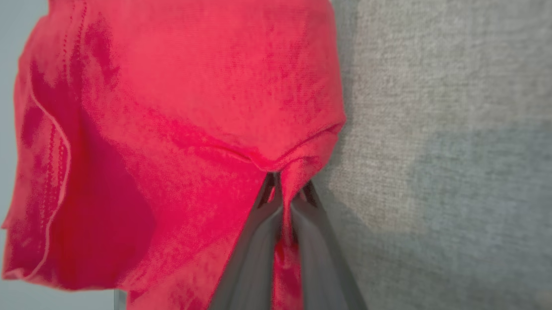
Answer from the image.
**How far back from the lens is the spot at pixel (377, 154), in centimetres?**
~9.3 centimetres

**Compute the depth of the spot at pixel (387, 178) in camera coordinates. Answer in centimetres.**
~9.2 centimetres

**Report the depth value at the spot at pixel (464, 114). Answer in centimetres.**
~7.8 centimetres

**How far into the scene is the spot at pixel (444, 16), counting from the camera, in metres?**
~0.081 metres

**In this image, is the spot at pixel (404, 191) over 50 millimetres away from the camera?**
yes

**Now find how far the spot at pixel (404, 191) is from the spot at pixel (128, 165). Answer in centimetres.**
~13.8 centimetres

